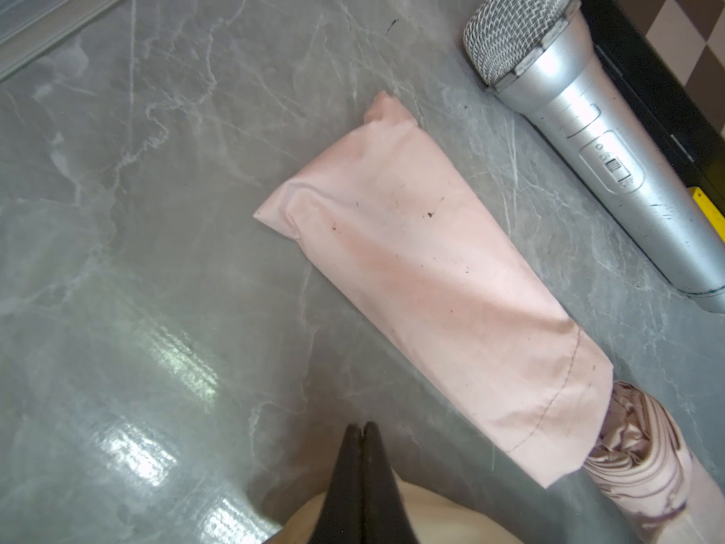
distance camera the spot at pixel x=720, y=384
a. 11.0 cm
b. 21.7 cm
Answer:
b.
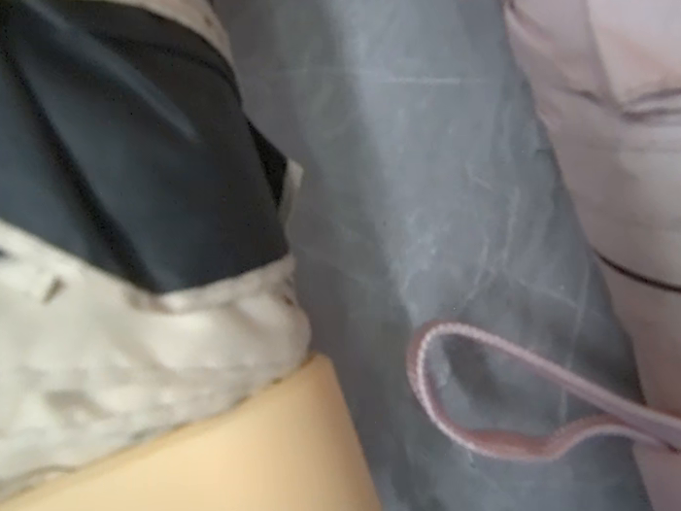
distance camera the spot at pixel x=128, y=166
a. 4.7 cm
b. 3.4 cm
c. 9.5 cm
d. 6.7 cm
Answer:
d.
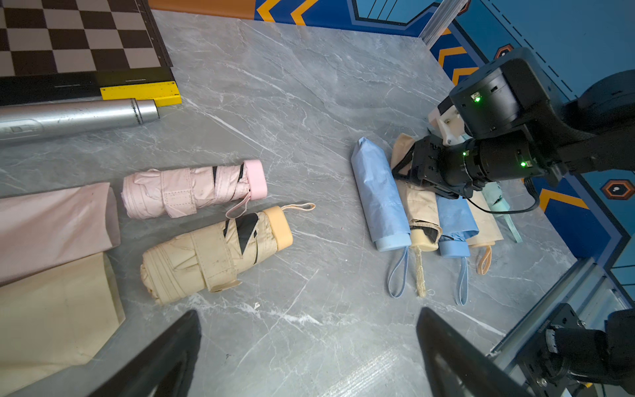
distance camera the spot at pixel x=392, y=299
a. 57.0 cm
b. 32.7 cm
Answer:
b.
